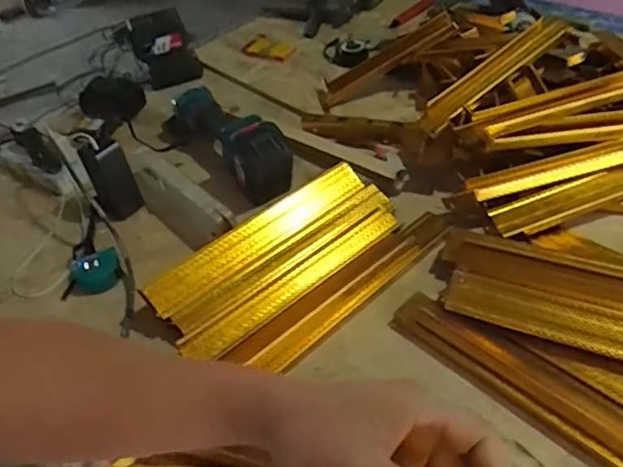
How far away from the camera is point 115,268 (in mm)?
853

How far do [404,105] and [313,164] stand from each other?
20.4 cm

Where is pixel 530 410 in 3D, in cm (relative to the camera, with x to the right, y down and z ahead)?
(23.8, 19.2, 62.4)

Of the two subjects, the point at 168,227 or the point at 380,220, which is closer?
the point at 380,220

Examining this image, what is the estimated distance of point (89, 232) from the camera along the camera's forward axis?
946 millimetres

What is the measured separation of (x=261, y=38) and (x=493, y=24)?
0.518 meters

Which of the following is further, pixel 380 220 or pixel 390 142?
pixel 390 142

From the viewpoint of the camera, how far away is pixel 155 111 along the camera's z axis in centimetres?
122.8

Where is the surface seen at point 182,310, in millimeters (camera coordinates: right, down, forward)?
(-165, 99, 737)

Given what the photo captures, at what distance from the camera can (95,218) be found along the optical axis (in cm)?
94.8

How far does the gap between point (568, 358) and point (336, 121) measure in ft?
1.851

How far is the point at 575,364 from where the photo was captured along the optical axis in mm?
616

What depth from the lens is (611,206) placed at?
761 mm

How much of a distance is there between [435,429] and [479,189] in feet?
1.792

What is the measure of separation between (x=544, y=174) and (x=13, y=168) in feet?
3.079

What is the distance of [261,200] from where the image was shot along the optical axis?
919 millimetres

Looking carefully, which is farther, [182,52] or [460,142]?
[182,52]

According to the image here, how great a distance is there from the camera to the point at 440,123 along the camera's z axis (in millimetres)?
877

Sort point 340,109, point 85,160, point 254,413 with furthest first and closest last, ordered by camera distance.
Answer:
point 340,109 > point 85,160 > point 254,413

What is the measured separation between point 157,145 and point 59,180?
18.4 centimetres

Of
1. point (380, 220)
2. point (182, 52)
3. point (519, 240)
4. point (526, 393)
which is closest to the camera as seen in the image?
point (526, 393)

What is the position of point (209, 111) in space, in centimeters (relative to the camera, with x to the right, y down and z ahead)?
(-18.6, -22.3, 105.0)

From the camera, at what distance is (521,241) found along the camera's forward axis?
744 mm
